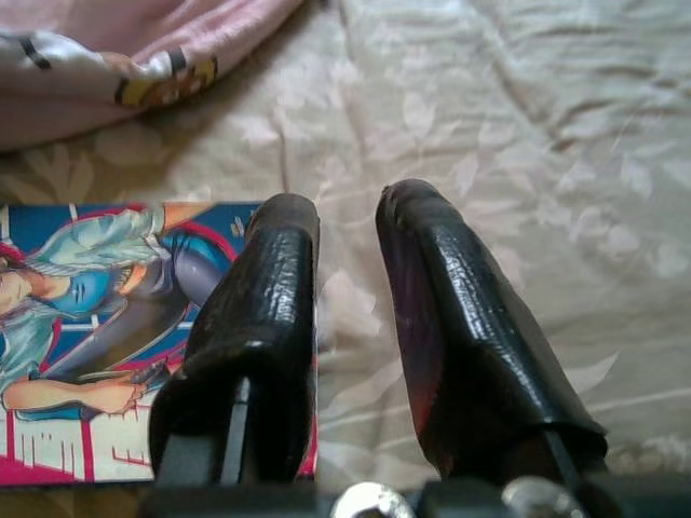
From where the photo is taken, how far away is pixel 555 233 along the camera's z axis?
10.92 inches

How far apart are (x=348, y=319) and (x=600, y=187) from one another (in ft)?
0.671

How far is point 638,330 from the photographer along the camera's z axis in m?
0.245

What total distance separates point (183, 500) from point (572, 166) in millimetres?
329

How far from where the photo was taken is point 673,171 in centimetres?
31.1

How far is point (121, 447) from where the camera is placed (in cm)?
18.7

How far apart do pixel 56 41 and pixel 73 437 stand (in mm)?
211

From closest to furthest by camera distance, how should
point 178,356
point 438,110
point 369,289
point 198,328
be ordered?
point 198,328 < point 178,356 < point 369,289 < point 438,110

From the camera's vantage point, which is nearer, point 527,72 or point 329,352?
point 329,352

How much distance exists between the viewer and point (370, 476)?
0.660ft

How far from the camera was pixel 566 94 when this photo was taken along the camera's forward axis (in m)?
0.352

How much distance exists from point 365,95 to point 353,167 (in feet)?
0.249

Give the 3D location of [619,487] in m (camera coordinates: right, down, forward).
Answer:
(0.035, 0.030, 0.055)

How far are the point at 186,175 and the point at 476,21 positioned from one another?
11.86 inches

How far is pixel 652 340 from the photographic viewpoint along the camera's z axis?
24.2cm

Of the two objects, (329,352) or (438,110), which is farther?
(438,110)

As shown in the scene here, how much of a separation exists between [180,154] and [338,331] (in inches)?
6.38

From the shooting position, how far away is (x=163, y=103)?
29.4 centimetres

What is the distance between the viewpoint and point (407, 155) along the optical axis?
30.5cm

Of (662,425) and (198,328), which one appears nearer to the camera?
(198,328)

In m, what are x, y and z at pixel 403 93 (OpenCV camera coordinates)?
(0.047, -0.124, 0.340)

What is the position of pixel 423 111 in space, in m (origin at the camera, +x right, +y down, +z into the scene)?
(0.061, -0.107, 0.331)

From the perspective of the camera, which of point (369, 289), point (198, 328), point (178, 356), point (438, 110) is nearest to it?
point (198, 328)
